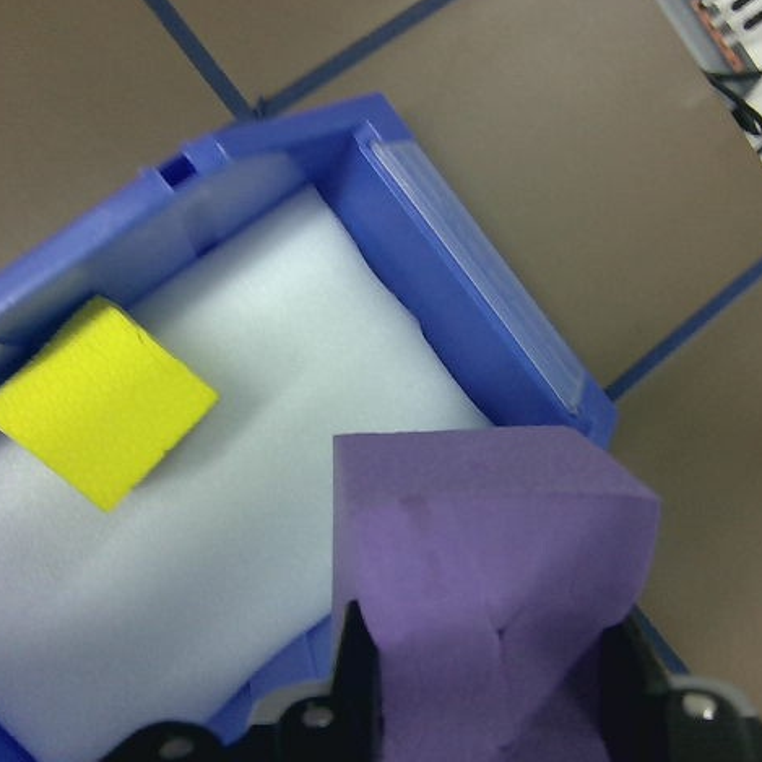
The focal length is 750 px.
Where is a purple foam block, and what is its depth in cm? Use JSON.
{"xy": [494, 546], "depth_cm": 13.1}
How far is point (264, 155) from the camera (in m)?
0.275
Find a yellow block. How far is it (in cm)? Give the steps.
Position in the image: (104, 400)
Opposite edges: (44, 460), (155, 343)
Apparent size = sqrt((155 - 44)**2 + (460 - 343)**2) = 161 px
Real size ~ 5.7 cm
Distance = focal length * real size / apparent size = 750 * 5.7 / 161 = 26.6 cm
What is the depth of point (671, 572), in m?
0.439
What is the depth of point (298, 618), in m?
0.355
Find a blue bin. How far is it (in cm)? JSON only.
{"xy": [350, 148], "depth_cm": 32.3}
